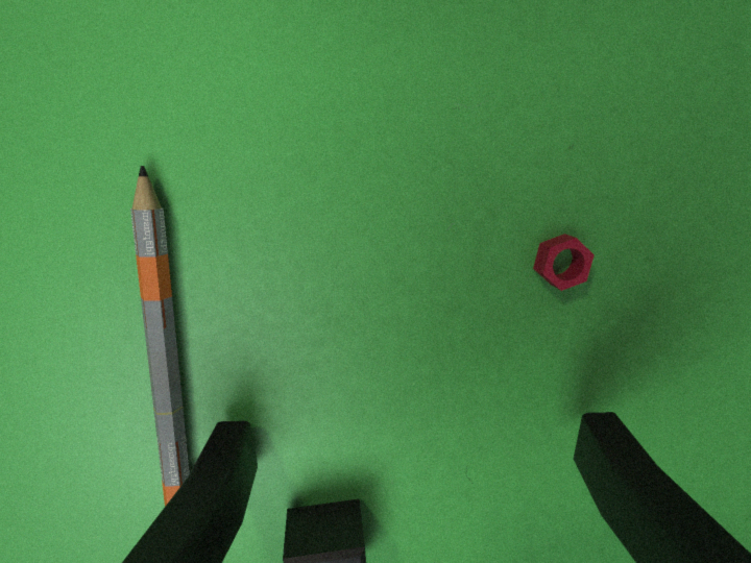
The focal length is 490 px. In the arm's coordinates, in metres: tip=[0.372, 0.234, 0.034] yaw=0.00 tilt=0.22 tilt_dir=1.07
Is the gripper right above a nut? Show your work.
Nut: at (575, 267)
Going straight down, the gripper lands at: (410, 424)
Error right in the picture ≈ 0.046 m
Error up in the picture ≈ 0.047 m
Picture right, in the arm's axes = (cos(yaw), sin(yaw)) = (cos(0.00), sin(0.00)) = (1.000, 0.000)
Picture up, in the arm's axes = (-sin(yaw), cos(yaw)) = (0.000, 1.000)
Move = error right · picture right + error up · picture up = 0.046 · (1.000, 0.000) + 0.047 · (0.000, 1.000) = (0.046, 0.047) m
New position = tip + move = (0.372, 0.234) + (0.046, 0.047) = (0.418, 0.281) m
Distance to move = √(0.046² + 0.047²) = 0.066 m
Lined up (within 0.02 m)? 0.066 ≥ 0.02, so no
